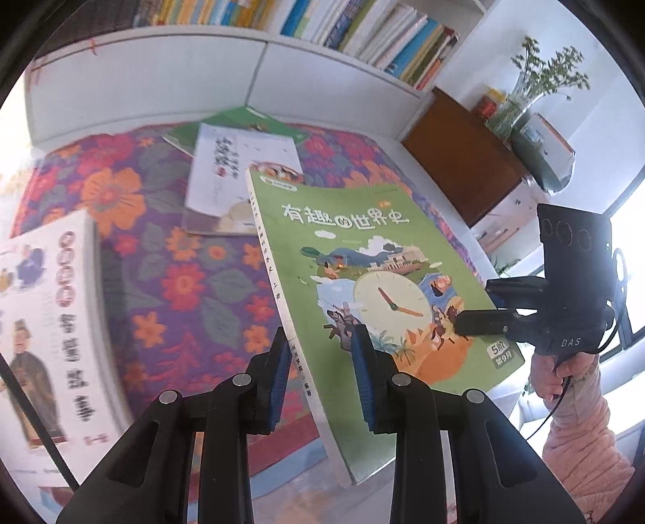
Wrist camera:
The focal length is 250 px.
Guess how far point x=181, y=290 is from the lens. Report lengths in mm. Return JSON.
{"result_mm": 204}

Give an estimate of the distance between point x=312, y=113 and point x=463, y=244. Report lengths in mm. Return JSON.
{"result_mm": 477}

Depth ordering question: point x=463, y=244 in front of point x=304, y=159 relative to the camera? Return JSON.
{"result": false}

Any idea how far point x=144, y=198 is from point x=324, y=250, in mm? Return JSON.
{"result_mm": 228}

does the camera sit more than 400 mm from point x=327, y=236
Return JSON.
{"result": false}

